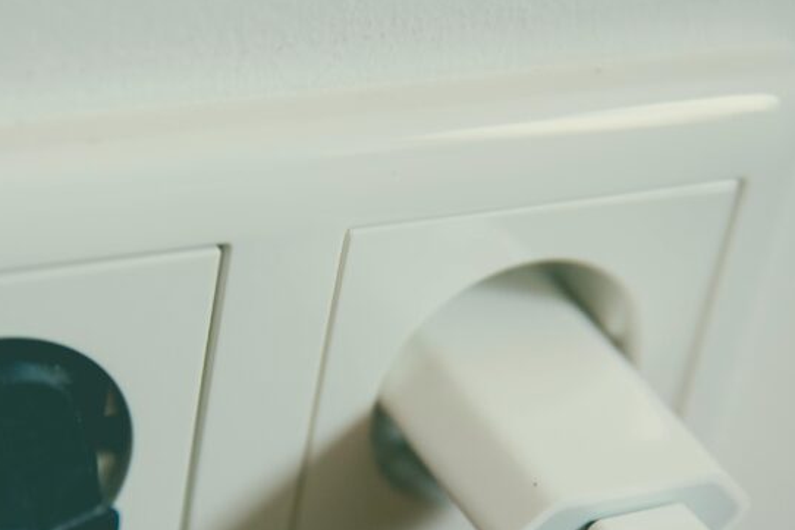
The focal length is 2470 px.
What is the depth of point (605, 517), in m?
0.272
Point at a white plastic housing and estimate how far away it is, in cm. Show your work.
Location: (543, 427)
Edge pixels: (417, 334), (720, 529)
Size in the image = sqrt((720 - 417)^2 + (529 - 334)^2) = 360 px
Real size ≈ 4.1 cm
Depth = focal length * real size / size in the image = 2470 * 4.1 / 360 = 28.1 cm
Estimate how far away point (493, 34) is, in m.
0.268
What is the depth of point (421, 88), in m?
0.265
